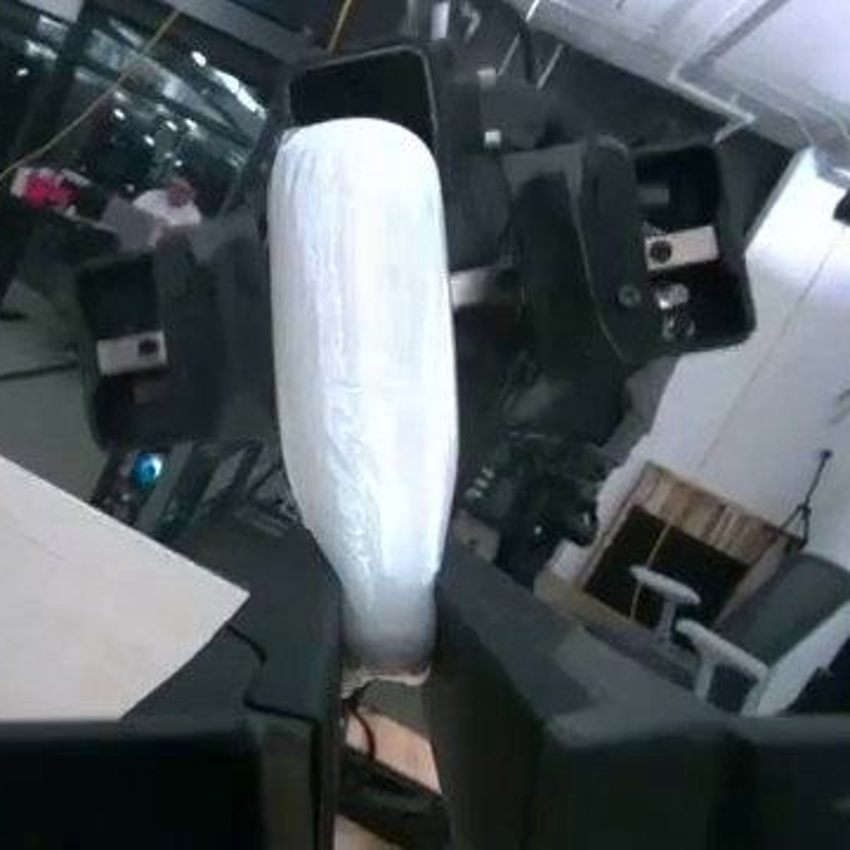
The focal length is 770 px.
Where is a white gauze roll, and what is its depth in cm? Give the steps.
Position in the image: (362, 315)
Edge pixels: (351, 119), (381, 675)
Span in the image = √((381 - 351)² + (675 - 119)²) = 557 px
Physical span ≈ 7.1 cm
Distance from the camera = focal length · physical span / span in the image = 770 · 7.1 / 557 = 9.8 cm
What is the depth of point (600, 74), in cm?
425.6
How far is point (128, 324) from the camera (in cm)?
22.4
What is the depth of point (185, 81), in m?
4.426
